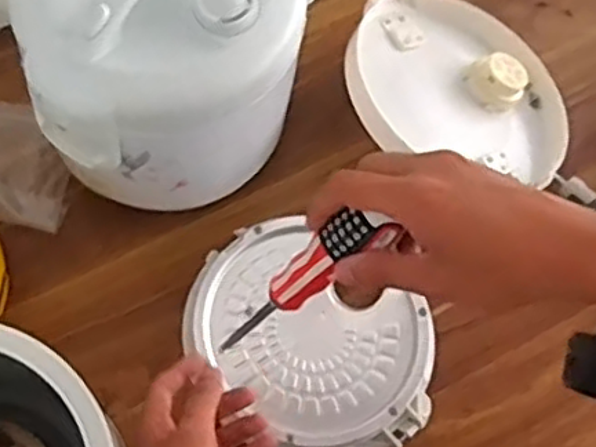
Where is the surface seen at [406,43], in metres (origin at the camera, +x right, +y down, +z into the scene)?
(0.095, -0.161, 0.731)

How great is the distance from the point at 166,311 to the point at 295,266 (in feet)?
0.699

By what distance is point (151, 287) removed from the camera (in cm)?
66.8

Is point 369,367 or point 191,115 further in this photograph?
point 369,367

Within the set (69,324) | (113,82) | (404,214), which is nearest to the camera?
(404,214)

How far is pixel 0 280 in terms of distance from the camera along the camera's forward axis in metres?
0.634

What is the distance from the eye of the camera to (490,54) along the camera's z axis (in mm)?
762

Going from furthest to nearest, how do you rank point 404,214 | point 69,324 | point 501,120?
1. point 501,120
2. point 69,324
3. point 404,214

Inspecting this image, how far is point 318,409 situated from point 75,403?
22.5 cm

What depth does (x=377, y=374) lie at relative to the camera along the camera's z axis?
25.52 inches

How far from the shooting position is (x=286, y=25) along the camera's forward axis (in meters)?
0.548

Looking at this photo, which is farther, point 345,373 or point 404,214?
point 345,373

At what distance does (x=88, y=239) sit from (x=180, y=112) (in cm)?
19.2

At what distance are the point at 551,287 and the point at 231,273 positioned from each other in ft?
1.069

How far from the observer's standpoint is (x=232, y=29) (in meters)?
0.523

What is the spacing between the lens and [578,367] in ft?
1.333

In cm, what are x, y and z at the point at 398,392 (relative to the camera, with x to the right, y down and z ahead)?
(7.7, 13.2, 64.2)

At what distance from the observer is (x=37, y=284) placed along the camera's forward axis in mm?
649

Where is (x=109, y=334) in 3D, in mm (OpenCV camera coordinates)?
(-153, 90, 648)

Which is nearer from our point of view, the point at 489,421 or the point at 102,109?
the point at 102,109

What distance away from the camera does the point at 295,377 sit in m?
0.639

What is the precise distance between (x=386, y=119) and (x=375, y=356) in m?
0.189

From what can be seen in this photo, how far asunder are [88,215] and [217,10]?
0.247 meters
